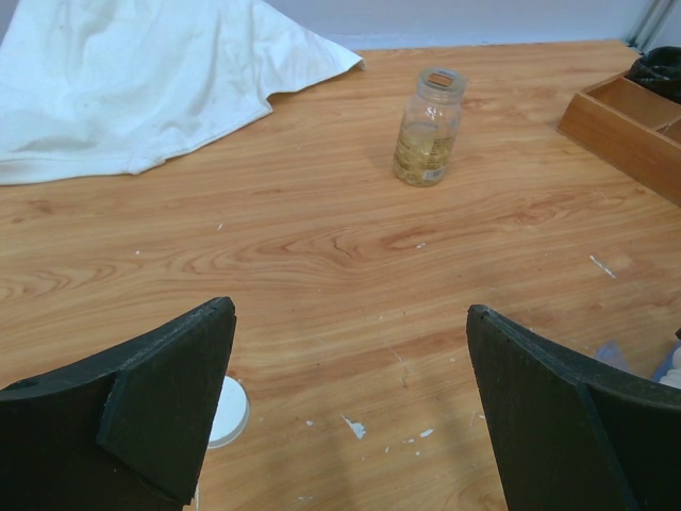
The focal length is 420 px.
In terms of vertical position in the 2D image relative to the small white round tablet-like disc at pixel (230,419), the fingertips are further up.
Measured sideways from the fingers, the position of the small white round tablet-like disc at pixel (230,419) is 6.5 cm left.
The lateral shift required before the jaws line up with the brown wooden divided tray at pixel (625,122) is 27.8 cm right.
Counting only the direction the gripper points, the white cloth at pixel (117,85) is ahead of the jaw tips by 29.3 cm.
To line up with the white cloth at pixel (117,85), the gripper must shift left.
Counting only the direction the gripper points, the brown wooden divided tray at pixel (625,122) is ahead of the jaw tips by 30.1 cm.
